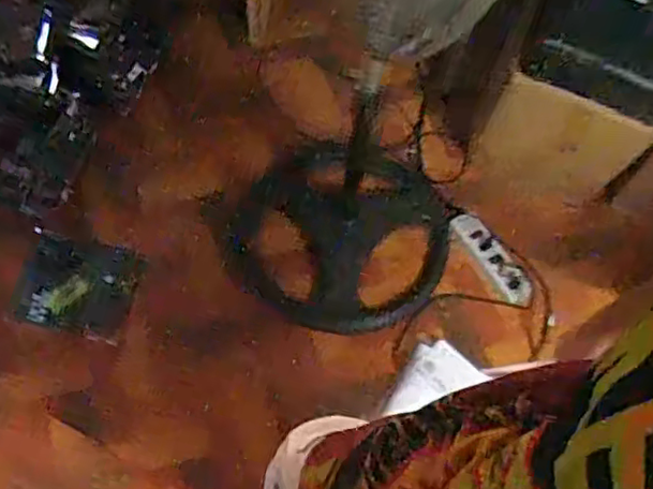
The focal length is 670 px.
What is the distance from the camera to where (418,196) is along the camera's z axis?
1.61 m

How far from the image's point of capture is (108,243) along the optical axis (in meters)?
1.52

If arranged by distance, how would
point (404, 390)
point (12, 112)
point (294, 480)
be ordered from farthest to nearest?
point (12, 112), point (404, 390), point (294, 480)

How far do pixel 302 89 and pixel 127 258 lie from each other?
0.58 metres

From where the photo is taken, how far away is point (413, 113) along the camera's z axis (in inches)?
63.58

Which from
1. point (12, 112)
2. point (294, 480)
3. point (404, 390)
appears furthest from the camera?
point (12, 112)

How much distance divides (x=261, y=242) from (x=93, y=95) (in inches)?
22.32

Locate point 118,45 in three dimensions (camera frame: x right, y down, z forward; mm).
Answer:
(-497, -466, 1625)

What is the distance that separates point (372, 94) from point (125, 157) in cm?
61.4

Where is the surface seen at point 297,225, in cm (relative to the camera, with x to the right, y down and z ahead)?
(-7.0, -3.9, 156.9)

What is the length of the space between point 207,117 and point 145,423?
0.79 m

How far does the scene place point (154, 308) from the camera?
147.8cm

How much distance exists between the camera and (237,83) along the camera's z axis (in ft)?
5.59

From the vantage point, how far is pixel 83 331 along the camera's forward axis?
1.45m

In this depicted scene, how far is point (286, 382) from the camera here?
1426 millimetres

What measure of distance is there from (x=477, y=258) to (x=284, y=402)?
1.826ft

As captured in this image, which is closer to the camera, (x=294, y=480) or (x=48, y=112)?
(x=294, y=480)

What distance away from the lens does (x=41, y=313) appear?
4.753ft

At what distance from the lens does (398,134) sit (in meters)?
1.67

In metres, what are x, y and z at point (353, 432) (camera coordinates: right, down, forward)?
(0.030, 0.217, 0.761)

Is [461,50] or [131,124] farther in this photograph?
[131,124]

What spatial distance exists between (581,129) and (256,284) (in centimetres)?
76.2
